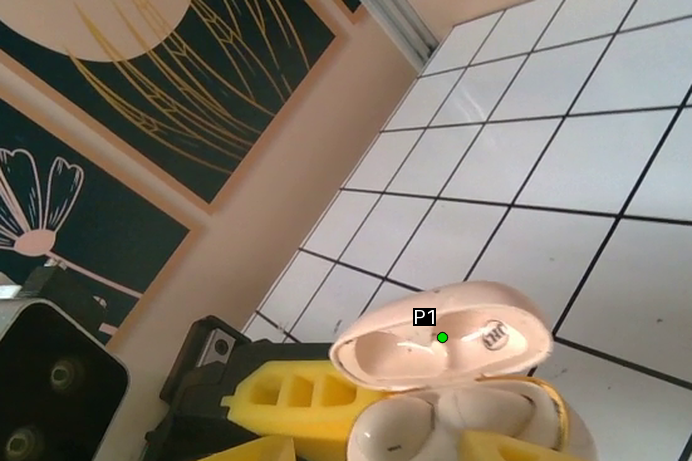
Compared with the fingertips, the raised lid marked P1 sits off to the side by 1.5 cm to the right.
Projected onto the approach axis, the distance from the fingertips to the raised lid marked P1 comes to 2.7 cm.
